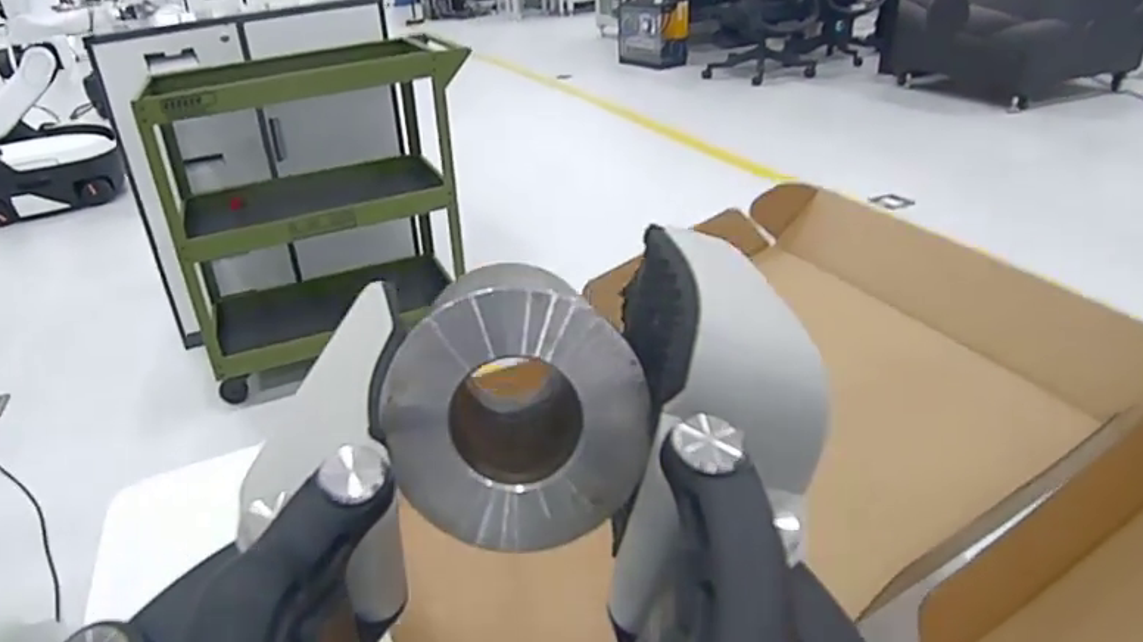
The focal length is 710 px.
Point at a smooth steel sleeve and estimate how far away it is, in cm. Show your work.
Pixel: (500, 466)
Edge pixels: (416, 325), (614, 512)
Size in the image = sqrt((614 - 416)^2 + (512 - 325)^2) = 272 px
True size: about 4.1 cm
Depth = focal length * true size / size in the image = 710 * 4.1 / 272 = 10.7 cm
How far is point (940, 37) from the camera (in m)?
3.04
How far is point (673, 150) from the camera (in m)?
2.91
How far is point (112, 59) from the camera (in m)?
1.65
